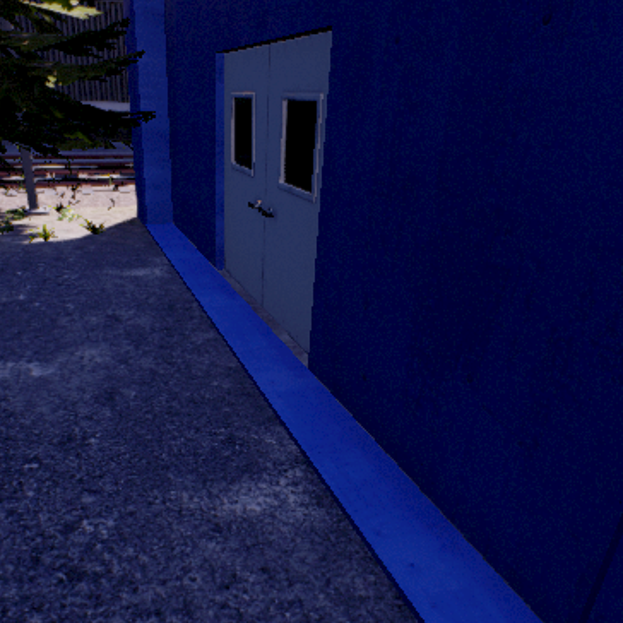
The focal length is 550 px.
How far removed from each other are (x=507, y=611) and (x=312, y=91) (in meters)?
3.69

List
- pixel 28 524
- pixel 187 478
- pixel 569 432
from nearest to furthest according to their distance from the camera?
pixel 569 432 < pixel 28 524 < pixel 187 478

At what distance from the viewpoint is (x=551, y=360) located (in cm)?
232

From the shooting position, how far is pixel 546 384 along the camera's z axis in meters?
2.35

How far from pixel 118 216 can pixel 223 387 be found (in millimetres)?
7044

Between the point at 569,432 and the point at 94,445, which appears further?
the point at 94,445

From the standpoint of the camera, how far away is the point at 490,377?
2.65m

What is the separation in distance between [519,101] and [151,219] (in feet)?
26.5

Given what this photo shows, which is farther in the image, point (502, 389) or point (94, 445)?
point (94, 445)

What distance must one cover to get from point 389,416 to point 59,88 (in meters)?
14.8

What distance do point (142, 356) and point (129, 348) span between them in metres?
0.24

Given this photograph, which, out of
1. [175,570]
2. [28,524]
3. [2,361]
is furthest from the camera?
[2,361]

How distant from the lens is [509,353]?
253 centimetres

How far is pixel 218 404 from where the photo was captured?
4061 mm

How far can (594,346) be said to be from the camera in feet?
7.03

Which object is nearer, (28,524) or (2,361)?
(28,524)

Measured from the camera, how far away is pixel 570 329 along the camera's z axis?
2233mm

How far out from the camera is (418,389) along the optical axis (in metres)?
3.19

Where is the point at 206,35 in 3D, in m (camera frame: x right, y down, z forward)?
(-1.26, -3.18, 6.58)

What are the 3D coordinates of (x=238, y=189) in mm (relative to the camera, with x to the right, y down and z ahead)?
(-860, -1368, 6332)

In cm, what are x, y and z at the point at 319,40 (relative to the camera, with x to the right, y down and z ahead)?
(3, -195, 422)

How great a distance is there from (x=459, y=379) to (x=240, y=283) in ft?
13.6

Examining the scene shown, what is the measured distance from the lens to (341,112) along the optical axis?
376 cm
